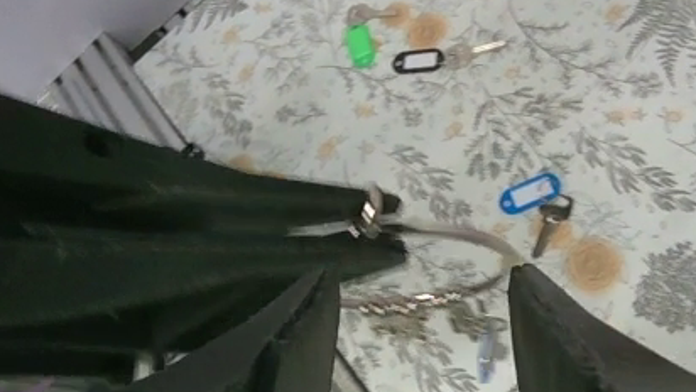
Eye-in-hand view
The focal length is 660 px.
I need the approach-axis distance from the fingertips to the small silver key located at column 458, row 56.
38 centimetres
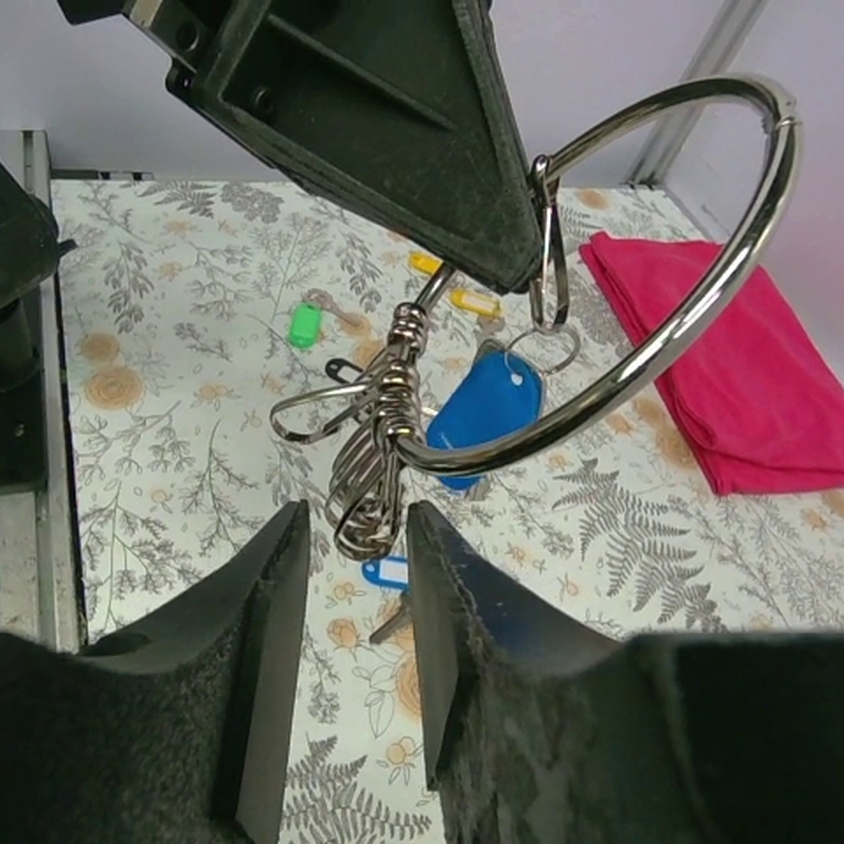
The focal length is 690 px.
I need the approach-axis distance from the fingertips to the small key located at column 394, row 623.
10 centimetres
